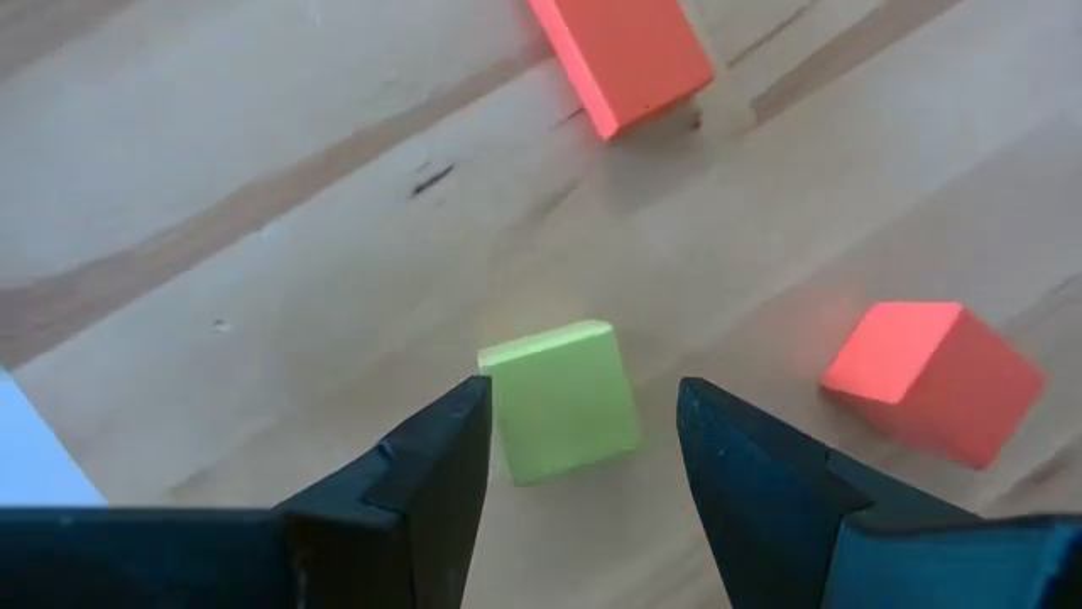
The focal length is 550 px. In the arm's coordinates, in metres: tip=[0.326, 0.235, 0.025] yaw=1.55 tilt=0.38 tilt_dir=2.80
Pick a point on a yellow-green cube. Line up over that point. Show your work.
Yellow-green cube: at (558, 403)
Where the gripper would land: (586, 397)
Offset right in the image ≈ -0.006 m
Offset up in the image ≈ -0.001 m
Image right, in the arm's axes = (cos(yaw), sin(yaw)) = (cos(1.55), sin(1.55)) = (0.021, 1.000)
Image up, in the arm's axes = (-sin(yaw), cos(yaw)) = (-1.000, 0.021)
Move = offset right · image right + offset up · image up = -0.006 · (0.021, 1.000) + (-0.001) · (-1.000, 0.021) = (0.001, -0.006) m
Target = tip + move = (0.326, 0.235) + (0.001, -0.006) = (0.327, 0.229) m
Distance to move = √(0.001² + (-0.006)²) = 0.006 m
Lined up before moving (within 0.02 m)? 0.006 < 0.02, so yes
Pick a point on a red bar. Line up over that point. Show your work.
Red bar: at (621, 61)
Where the gripper would land: (586, 397)
Offset right in the image ≈ 0.011 m
Offset up in the image ≈ 0.079 m
Image right, in the arm's axes = (cos(yaw), sin(yaw)) = (cos(1.55), sin(1.55)) = (0.021, 1.000)
Image up, in the arm's axes = (-sin(yaw), cos(yaw)) = (-1.000, 0.021)
Move = offset right · image right + offset up · image up = 0.011 · (0.021, 1.000) + 0.079 · (-1.000, 0.021) = (-0.079, 0.013) m
Target = tip + move = (0.326, 0.235) + (-0.079, 0.013) = (0.247, 0.248) m
Distance to move = √((-0.079)² + 0.013²) = 0.080 m
Lined up before moving (within 0.02 m)? 0.080 ≥ 0.02, so no
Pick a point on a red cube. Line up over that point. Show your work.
Red cube: at (930, 376)
Where the gripper would land: (586, 397)
Offset right in the image ≈ 0.085 m
Offset up in the image ≈ 0.003 m
Image right, in the arm's axes = (cos(yaw), sin(yaw)) = (cos(1.55), sin(1.55)) = (0.021, 1.000)
Image up, in the arm's axes = (-sin(yaw), cos(yaw)) = (-1.000, 0.021)
Move = offset right · image right + offset up · image up = 0.085 · (0.021, 1.000) + 0.003 · (-1.000, 0.021) = (-0.001, 0.085) m
Target = tip + move = (0.326, 0.235) + (-0.001, 0.085) = (0.325, 0.320) m
Distance to move = √((-0.001)² + 0.085²) = 0.085 m
Lined up before moving (within 0.02 m)? 0.085 ≥ 0.02, so no
